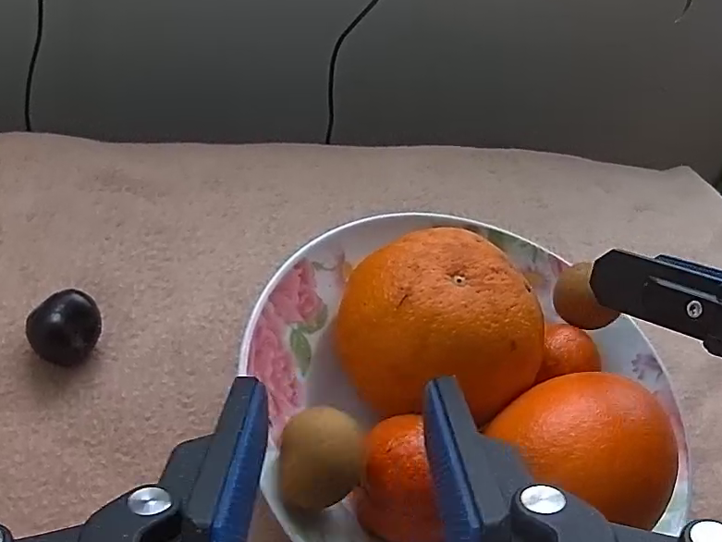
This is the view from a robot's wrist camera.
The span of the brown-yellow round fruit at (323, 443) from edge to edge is 2.2 cm.
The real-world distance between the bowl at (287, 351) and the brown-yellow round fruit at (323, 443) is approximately 5.3 cm.
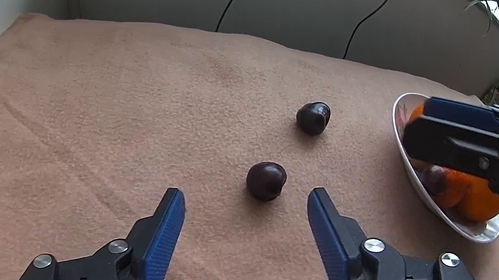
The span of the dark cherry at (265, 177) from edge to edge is 2.3 cm.
